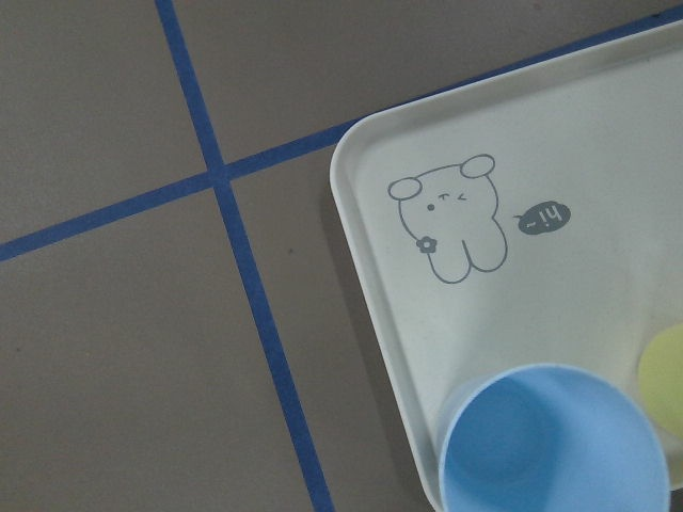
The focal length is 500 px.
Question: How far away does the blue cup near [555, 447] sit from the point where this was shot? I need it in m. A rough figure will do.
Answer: 0.24 m

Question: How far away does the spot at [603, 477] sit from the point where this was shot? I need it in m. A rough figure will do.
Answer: 0.21 m

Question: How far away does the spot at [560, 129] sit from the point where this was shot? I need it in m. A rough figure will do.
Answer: 0.27 m

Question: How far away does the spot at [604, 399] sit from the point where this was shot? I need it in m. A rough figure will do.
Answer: 0.20 m

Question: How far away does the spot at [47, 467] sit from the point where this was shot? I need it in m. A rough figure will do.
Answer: 0.26 m

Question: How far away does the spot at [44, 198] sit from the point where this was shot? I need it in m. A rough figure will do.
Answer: 0.28 m

